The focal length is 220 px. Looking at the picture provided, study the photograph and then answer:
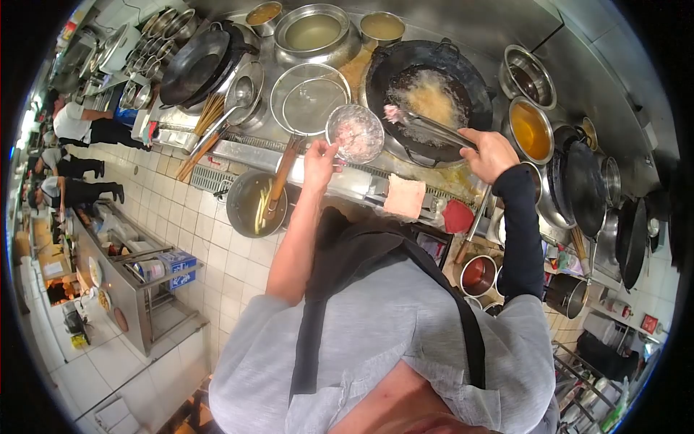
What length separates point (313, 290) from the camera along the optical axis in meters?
0.310

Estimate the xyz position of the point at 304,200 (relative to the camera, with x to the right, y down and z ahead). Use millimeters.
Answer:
(-93, -36, 477)

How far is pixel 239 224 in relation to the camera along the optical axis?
3.287ft

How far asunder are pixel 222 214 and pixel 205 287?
0.664 meters

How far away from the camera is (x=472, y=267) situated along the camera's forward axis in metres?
0.809

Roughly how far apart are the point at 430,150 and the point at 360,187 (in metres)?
0.272

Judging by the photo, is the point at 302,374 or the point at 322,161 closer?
the point at 302,374

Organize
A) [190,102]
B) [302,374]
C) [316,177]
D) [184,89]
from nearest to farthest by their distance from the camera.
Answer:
[302,374] → [316,177] → [184,89] → [190,102]

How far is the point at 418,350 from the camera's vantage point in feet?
0.644

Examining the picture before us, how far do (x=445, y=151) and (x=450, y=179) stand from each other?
139 mm

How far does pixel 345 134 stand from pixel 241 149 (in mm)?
442

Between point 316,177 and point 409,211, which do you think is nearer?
point 316,177

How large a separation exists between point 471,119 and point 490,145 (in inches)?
19.45

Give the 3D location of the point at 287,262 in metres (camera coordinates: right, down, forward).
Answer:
(-0.123, 0.095, 0.444)

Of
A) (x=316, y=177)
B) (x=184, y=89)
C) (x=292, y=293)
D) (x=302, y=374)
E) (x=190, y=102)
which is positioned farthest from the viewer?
(x=190, y=102)

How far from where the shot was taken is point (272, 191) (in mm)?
679

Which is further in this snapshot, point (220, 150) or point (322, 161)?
point (220, 150)

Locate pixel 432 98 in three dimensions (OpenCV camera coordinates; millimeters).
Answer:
(299, -413, 660)

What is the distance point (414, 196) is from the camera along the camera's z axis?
0.717 meters

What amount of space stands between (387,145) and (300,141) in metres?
0.314

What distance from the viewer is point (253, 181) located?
0.999 metres

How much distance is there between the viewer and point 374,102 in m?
0.682

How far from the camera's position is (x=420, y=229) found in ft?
3.444
